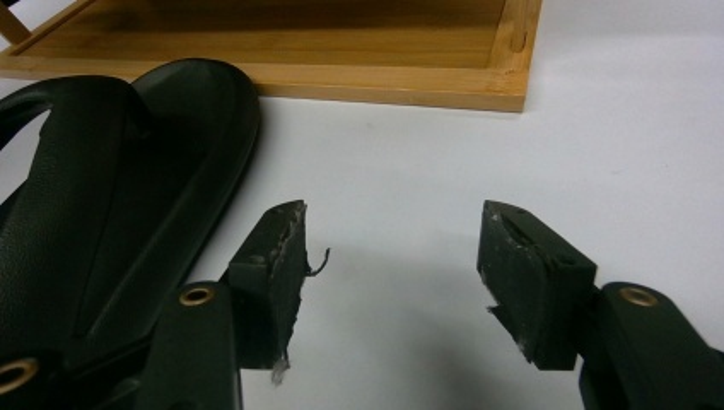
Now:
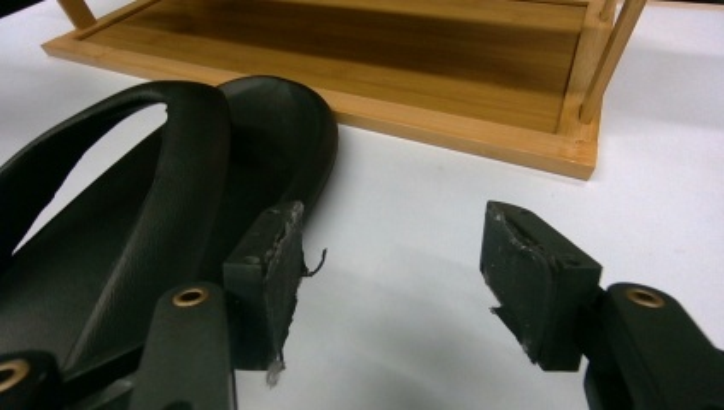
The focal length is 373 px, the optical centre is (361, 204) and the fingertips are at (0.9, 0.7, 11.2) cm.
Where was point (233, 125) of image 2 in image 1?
[144, 115]
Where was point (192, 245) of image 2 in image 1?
[78, 242]
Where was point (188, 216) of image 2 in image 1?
[69, 214]
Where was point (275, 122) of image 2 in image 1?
[195, 105]
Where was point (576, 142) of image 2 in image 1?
[506, 73]
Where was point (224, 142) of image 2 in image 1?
[116, 133]
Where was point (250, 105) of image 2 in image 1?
[171, 92]
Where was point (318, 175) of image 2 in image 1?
[235, 154]
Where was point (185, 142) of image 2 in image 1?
[62, 139]
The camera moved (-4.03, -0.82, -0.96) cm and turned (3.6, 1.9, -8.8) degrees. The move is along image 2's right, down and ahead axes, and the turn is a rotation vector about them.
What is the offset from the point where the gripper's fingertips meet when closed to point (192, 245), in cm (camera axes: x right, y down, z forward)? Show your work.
Same point in image 1: (78, 242)
Lens distortion: small
Corrected for the turn = (78, 242) rotated by (-3.6, -1.9, 8.8) degrees = (52, 221)
Disparity in x = 52 - 192 = -140 px
Pixels from centre = 52 - 361 = -309 px
Depth = (focal length * move right - pixels from centre * move ahead) / disparity = (373 * (-4.03) - (-309) * (-0.96)) / (-140) = (-1503.19 - 296.64) / (-140) = -1799.83 / (-140) = 12.9 cm
Right of the camera = (x - centre x) * depth / focal length = (192 - 361) * 12.9 / 373 = -5.8 cm
Down from the camera = (y - centre y) * depth / focal length = (245 - 204) * 12.9 / 373 = 1.4 cm
Offset = (right, down, depth) - fingertips = (-5.8, 1.4, 12.9) - (0.9, 0.7, 11.2) = (-6.7, 0.7, 1.7) cm
Would the fingertips close on that exact spot? no
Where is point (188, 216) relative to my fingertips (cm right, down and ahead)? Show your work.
Same point in image 1: (69, 214)
Lens distortion: small
Corrected for the turn = (69, 214) rotated by (-3.6, -1.9, 8.8) degrees = (49, 191)
Disparity in x = 49 - 188 = -139 px
Pixels from centre = 49 - 361 = -312 px
Depth = (focal length * move right - pixels from centre * move ahead) / disparity = (373 * (-4.03) - (-312) * (-0.96)) / (-139) = (-1503.19 - 299.52) / (-139) = -1802.71 / (-139) = 13.0 cm
Right of the camera = (x - centre x) * depth / focal length = (188 - 361) * 13.0 / 373 = -6.0 cm
Down from the camera = (y - centre y) * depth / focal length = (216 - 204) * 13.0 / 373 = 0.4 cm
Offset = (right, down, depth) - fingertips = (-6.0, 0.4, 13.0) - (0.9, 0.7, 11.2) = (-6.9, -0.3, 1.8) cm
Would the fingertips close on that exact spot? no
